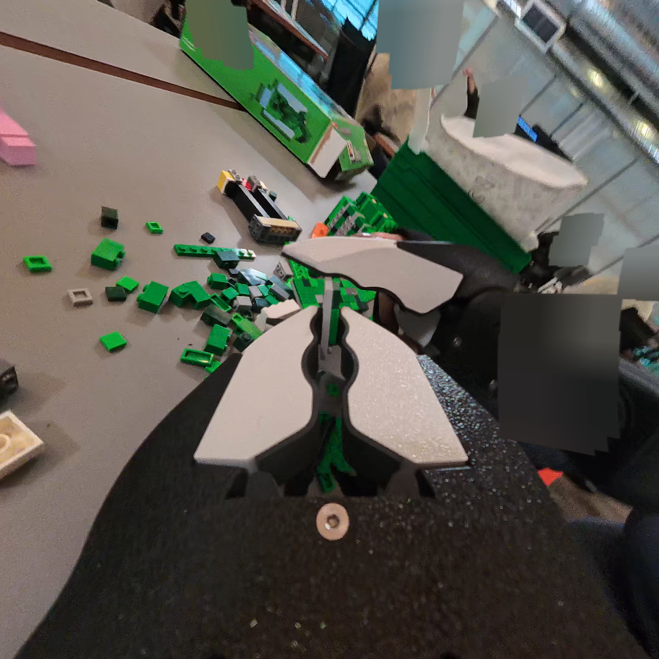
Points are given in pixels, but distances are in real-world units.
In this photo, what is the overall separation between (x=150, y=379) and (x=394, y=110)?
7.212 ft

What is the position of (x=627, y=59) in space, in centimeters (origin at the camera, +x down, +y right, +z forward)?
(-328.6, 362.8, 336.1)

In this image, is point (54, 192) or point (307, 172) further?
point (307, 172)

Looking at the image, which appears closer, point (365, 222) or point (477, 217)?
point (365, 222)

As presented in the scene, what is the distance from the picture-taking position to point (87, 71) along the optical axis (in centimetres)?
25.7

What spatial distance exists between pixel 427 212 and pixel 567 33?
6334 mm

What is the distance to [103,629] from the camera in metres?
0.038

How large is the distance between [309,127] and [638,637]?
26.29 inches

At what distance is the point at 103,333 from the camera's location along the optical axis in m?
0.138

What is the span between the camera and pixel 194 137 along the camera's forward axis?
305 mm

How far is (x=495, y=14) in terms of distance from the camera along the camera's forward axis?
4469 millimetres

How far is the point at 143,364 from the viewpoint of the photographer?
0.141 m

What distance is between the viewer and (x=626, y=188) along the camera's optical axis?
471.3 cm

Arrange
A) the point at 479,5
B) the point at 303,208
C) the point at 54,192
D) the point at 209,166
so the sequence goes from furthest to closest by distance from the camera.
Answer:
the point at 479,5
the point at 303,208
the point at 209,166
the point at 54,192

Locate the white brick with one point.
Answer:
(14, 442)

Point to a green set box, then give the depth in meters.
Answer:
[278,103], 0.429 meters

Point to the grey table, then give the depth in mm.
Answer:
(107, 135), 223 mm

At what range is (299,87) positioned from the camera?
0.414 metres

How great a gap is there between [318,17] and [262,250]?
5.631m

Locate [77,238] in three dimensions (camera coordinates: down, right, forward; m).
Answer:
(-0.052, -0.145, 0.159)
